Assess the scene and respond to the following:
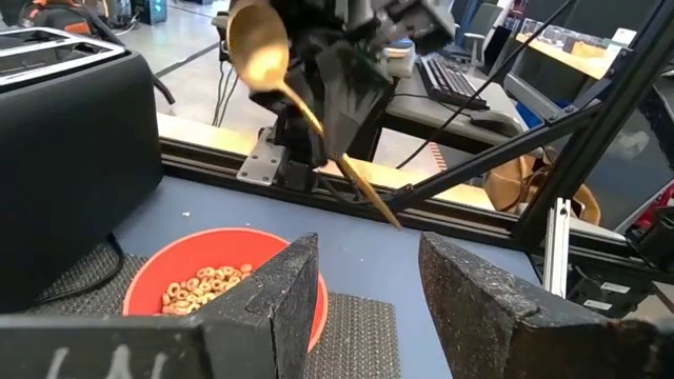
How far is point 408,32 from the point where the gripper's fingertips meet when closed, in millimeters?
187

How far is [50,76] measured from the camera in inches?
10.58

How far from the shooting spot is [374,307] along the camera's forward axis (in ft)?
1.219

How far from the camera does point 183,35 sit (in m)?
4.012

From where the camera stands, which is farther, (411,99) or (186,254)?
(411,99)

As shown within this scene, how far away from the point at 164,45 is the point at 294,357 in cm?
423.9

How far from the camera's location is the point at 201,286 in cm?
29.5

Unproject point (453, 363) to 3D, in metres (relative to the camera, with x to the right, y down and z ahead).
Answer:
(0.028, 0.042, 0.083)

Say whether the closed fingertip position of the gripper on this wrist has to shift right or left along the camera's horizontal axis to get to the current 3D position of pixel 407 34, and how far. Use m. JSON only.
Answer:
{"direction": "right", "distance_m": 0.037}

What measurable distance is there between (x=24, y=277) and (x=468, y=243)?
50.6 centimetres

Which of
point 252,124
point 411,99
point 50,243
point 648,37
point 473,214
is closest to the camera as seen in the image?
point 50,243

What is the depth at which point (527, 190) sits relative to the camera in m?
1.098

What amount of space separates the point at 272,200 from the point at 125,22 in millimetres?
4346

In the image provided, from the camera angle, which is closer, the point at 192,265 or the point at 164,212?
the point at 192,265

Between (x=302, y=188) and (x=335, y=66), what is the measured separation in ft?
0.855

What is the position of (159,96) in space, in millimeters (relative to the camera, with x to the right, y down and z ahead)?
(-1385, -744, 2600)

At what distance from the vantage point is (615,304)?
0.551 m

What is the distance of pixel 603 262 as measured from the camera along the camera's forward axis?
51.5 cm

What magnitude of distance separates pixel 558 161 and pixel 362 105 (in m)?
0.334

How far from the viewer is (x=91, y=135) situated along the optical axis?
0.986ft

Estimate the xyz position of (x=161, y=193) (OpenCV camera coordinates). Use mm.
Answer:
(-235, 0, 447)

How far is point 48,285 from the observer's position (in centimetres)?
29.6

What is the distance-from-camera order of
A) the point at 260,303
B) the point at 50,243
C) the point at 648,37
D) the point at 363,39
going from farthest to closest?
1. the point at 648,37
2. the point at 50,243
3. the point at 363,39
4. the point at 260,303

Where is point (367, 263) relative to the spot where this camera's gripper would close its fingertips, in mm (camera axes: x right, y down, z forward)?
(24, 69, 317)

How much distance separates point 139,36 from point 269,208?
4133 mm

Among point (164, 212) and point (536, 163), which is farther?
point (536, 163)

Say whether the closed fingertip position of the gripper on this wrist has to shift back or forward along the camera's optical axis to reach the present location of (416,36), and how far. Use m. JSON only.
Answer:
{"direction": "forward", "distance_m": 0.135}
